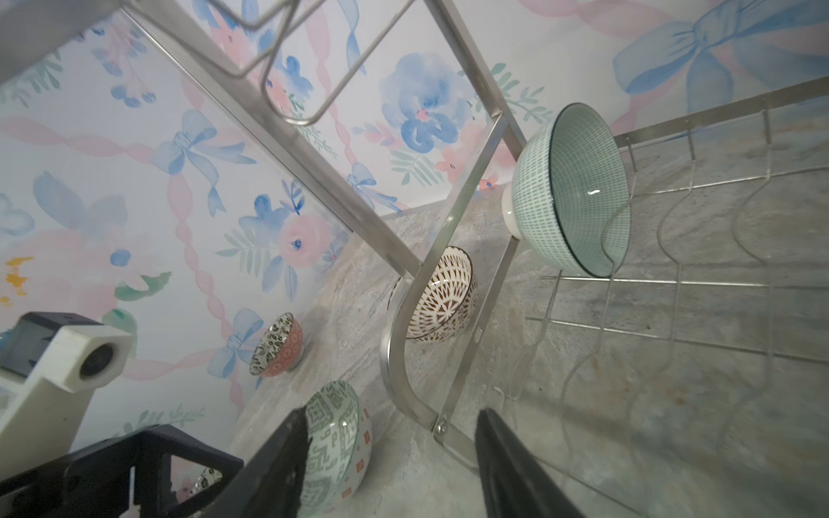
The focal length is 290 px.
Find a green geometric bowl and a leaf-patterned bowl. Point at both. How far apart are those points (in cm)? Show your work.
Green geometric bowl: pixel (571, 168), depth ≈ 22.7 cm
Leaf-patterned bowl: pixel (435, 310), depth ≈ 36.0 cm
Difference in the image plane ≈ 15.4 cm
Depth difference = 36.0 - 22.7 = 13.3 cm
Distance = √(difference in the image plane² + depth difference²) = √(15.4² + 13.3²) = 20.3 cm
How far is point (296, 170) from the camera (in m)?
0.139
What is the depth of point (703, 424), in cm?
17.1
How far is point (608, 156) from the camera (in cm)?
22.7
